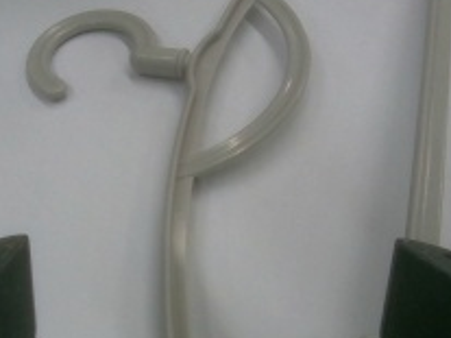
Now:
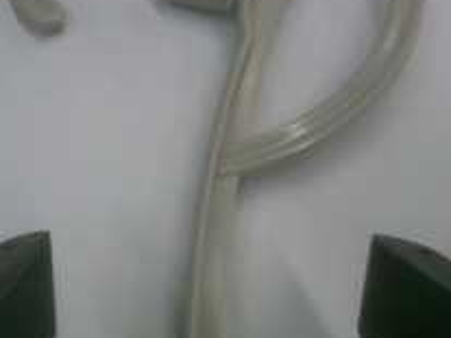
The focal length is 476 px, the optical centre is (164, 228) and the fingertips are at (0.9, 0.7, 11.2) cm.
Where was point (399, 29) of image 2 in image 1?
[295, 74]
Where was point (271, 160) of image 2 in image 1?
[216, 163]
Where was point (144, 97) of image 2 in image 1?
[124, 137]
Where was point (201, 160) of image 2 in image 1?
[167, 171]
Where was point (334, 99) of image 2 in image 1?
[257, 120]
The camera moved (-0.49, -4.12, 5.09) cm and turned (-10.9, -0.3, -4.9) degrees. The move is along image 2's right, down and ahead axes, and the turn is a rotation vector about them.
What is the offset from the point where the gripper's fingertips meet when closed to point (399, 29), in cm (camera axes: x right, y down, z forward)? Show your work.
In image 1: (295, 74)
Lens distortion: small
Corrected for the turn = (295, 74) rotated by (10.9, 0.3, 4.9) degrees = (327, -21)
Shift in x = 327 − 399 = -72 px
Pixels from centre = 327 − 164 = 163 px
Depth = (focal length × move right − pixels from centre × move ahead) ÷ shift = (476 × (-0.49) − 163 × 5.09) ÷ (-72) = (-233.24 − 829.67) ÷ (-72) = -1062.91 ÷ (-72) = 14.8 cm
Right of the camera = (x − centre x) × depth ÷ focal length = (399 − 164) × 14.8 ÷ 476 = 7.3 cm
Down from the camera = (y − centre y) × depth ÷ focal length = (29 − 228) × 14.8 ÷ 476 = -6.2 cm
Offset = (right, down, depth) − fingertips = (7.3, -6.2, 14.8) − (0.9, 0.7, 11.2) = (6.4, -6.9, 3.6) cm
If I closed now, would that point be between the fingertips? no
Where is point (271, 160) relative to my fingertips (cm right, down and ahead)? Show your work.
In image 1: (216, 163)
Lens distortion: small
Corrected for the turn = (216, 163) rotated by (10.9, 0.3, 4.9) degrees = (231, 72)
Shift in y = 72 − 160 = -88 px
Pixels from centre = 72 − 228 = -156 px
Depth = (focal length × move down − pixels from centre × move ahead) ÷ shift = (476 × (-4.12) − (-156) × 5.09) ÷ (-88) = (-1961.12 − (-794.04)) ÷ (-88) = -1167.08 ÷ (-88) = 13.3 cm
Right of the camera = (x − centre x) × depth ÷ focal length = (271 − 164) × 13.3 ÷ 476 = 3.0 cm
Down from the camera = (y − centre y) × depth ÷ focal length = (160 − 228) × 13.3 ÷ 476 = -1.9 cm
Offset = (right, down, depth) − fingertips = (3.0, -1.9, 13.3) − (0.9, 0.7, 11.2) = (2.1, -2.6, 2.1) cm
If I closed now, would that point be between the fingertips? no
